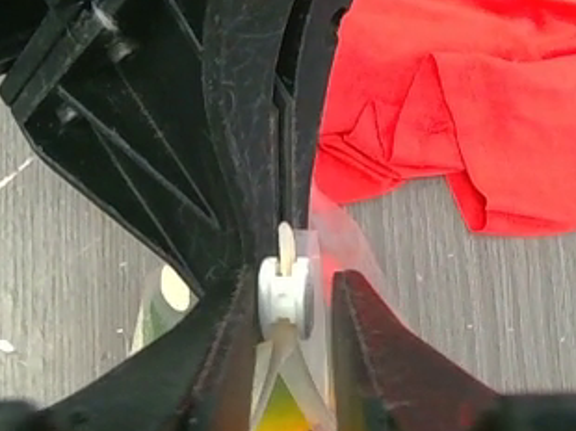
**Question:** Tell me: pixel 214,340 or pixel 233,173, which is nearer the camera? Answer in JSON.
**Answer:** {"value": "pixel 214,340"}

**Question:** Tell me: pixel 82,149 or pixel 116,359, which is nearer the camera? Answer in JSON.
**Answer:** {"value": "pixel 82,149"}

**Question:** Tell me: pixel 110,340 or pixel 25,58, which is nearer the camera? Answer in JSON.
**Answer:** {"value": "pixel 25,58"}

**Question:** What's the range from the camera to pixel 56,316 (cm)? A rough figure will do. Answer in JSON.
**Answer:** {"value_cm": 38}

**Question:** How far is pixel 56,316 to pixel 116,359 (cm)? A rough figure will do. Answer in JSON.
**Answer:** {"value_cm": 4}

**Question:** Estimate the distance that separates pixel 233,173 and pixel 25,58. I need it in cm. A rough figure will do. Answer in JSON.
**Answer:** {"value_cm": 5}

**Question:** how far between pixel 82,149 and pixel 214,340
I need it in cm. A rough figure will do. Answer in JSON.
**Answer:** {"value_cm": 9}

